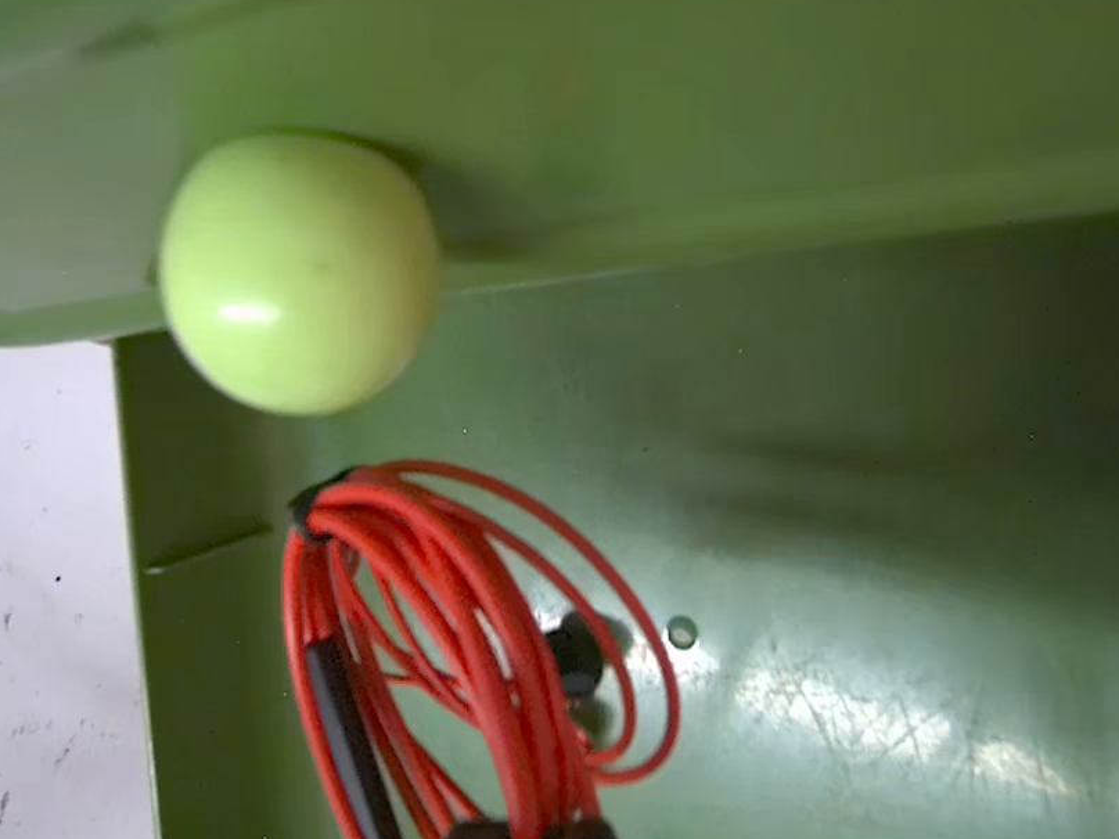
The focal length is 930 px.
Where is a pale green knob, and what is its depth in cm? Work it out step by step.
Pixel: (303, 234)
Edge pixels: (157, 274), (439, 274)
Size in pixels = 439 - 157 = 282 px
Actual size ≈ 2.2 cm
Distance = focal length × actual size / size in pixels = 930 × 2.2 / 282 = 7.3 cm
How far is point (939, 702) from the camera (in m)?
0.168
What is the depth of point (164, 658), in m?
0.193
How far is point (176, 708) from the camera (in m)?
0.195
